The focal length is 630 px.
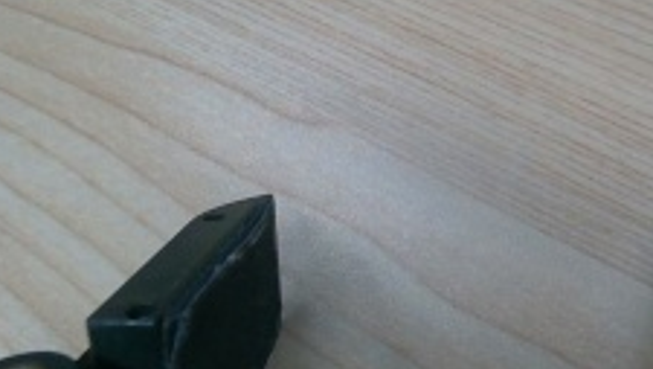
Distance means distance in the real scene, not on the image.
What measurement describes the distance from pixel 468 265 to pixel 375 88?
0.140 ft

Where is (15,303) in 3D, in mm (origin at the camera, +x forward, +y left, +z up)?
(117, 52, -21)

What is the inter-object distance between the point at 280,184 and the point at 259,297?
0.041 metres

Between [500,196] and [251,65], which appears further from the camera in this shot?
[251,65]

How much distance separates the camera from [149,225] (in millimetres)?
121

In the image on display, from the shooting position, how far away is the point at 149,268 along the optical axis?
7.0 centimetres

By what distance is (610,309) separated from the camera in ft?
0.324

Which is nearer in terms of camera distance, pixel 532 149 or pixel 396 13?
pixel 532 149

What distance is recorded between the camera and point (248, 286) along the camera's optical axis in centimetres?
7.8

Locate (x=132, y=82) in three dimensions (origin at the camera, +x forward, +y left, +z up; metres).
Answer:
(0.139, 0.039, 0.021)

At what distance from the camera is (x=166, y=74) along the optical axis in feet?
0.456

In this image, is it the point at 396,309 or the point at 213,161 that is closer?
the point at 396,309

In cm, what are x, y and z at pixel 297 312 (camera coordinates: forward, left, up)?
(10.8, 0.4, -2.2)

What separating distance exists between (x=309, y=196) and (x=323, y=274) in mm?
16

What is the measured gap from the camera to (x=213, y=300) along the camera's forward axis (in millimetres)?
68

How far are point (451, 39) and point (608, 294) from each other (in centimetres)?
6.3

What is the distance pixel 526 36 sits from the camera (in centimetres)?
13.0

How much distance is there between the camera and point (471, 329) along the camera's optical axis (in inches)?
3.98

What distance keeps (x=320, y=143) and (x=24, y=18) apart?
7.5 cm

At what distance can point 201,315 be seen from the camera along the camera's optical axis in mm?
66
